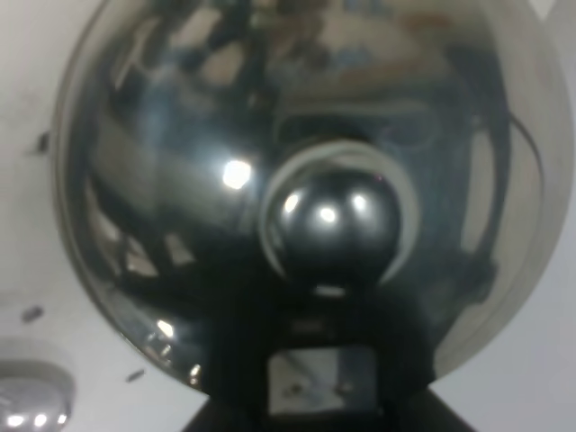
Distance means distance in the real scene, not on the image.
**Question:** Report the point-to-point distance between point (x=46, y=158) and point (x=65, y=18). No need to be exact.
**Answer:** 56 millimetres

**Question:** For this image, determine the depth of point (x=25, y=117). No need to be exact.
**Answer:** 194 millimetres

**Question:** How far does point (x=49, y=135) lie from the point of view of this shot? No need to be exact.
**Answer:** 205 millimetres

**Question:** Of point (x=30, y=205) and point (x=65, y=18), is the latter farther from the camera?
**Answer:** no

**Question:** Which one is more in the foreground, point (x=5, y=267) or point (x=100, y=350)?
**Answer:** point (x=5, y=267)

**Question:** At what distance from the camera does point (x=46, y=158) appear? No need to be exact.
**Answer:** 210 millimetres

